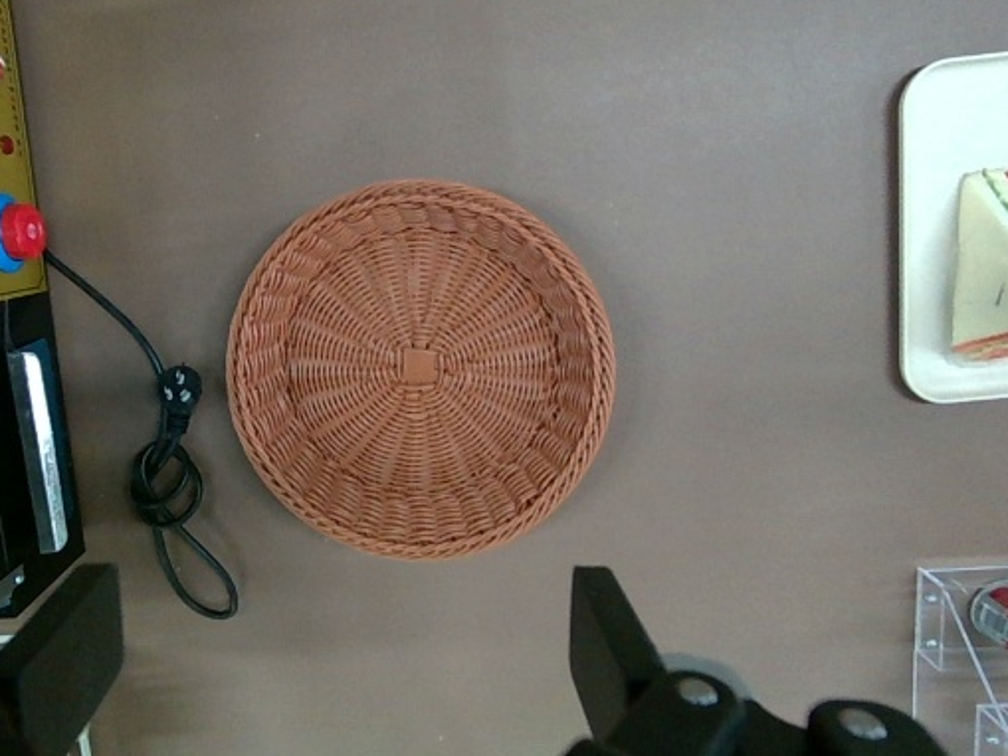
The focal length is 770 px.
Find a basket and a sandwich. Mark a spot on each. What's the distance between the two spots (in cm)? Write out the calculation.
Basket: at (424, 349), depth ≈ 61.3 cm
Sandwich: at (995, 276), depth ≈ 55.9 cm
Difference in the image plane ≈ 42.0 cm
Depth difference = 61.3 - 55.9 = 5.4 cm
Total distance = √(difference in the image plane² + depth difference²) = √(42.0² + 5.4²) = 42.3 cm
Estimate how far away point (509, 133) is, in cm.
60.0
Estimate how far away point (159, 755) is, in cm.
70.7
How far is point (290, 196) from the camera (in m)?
0.616
